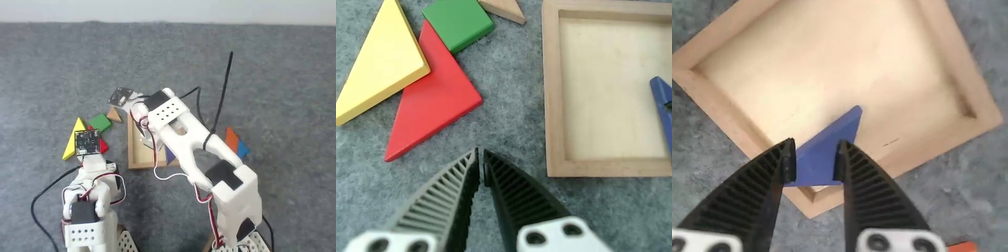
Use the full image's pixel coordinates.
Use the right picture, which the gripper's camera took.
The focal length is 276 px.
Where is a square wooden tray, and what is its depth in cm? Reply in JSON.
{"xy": [848, 49], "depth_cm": 13.9}
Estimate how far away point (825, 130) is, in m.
0.154
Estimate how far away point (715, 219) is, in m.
0.081
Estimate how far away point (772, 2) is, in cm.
12.6
